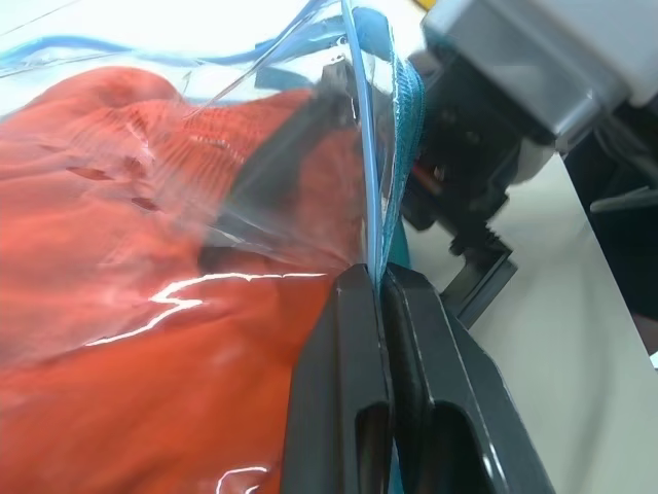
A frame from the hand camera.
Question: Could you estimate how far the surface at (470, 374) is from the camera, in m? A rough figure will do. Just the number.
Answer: 0.06

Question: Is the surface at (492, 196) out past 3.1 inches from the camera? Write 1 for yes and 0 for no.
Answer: 1

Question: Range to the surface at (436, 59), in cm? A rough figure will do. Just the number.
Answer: 11

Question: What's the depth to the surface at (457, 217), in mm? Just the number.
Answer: 146

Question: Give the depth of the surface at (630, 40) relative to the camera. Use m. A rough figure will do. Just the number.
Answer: 0.08

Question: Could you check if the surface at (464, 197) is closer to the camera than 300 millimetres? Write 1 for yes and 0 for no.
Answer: 1

